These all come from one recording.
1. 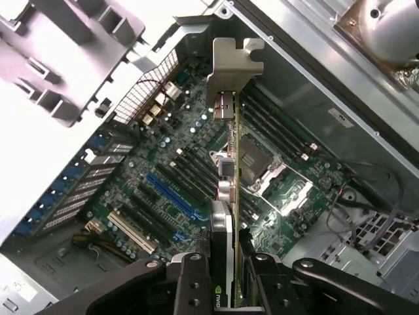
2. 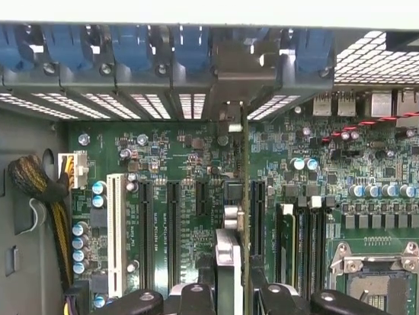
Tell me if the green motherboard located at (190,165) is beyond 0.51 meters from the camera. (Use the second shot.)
nope
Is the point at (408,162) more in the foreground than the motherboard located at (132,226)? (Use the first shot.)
yep
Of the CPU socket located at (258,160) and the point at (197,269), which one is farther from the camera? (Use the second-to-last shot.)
My answer is the CPU socket located at (258,160).
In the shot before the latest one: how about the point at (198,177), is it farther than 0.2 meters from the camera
yep
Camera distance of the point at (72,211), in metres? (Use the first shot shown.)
Around 0.355 meters.
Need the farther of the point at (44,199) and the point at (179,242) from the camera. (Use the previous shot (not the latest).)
The point at (179,242) sits farther back.
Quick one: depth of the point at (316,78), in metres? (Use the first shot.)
Approximately 0.247 meters.
